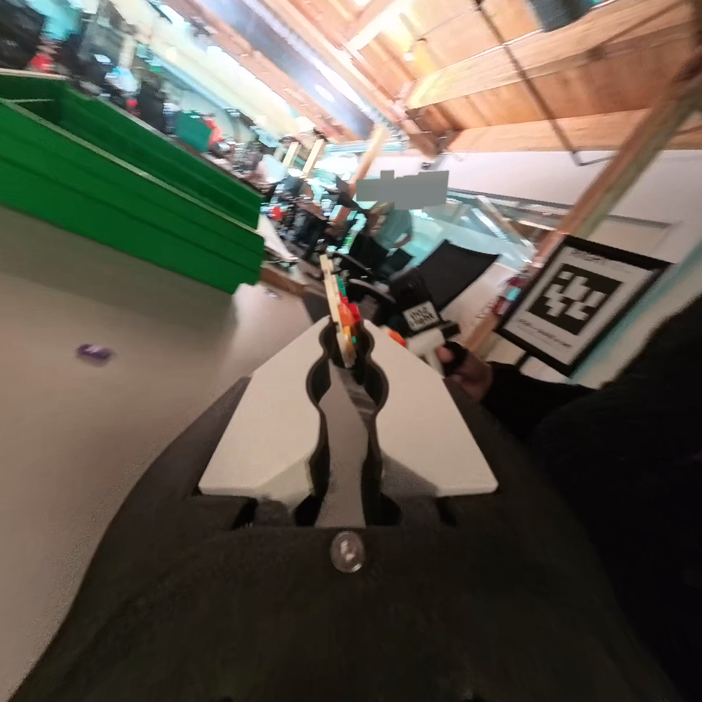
straight-line distance the point at (x=469, y=10) to the bench @ (x=95, y=399): 5.1 m
closer one (the bench @ (x=95, y=399), the point at (x=87, y=120)): the bench @ (x=95, y=399)
deeper object, the point at (x=666, y=253) vs the point at (x=75, y=410): the point at (x=666, y=253)
line length the point at (x=75, y=410) to the point at (x=87, y=120): 0.5 m
the point at (x=578, y=38) depth (from camera): 2.6 m
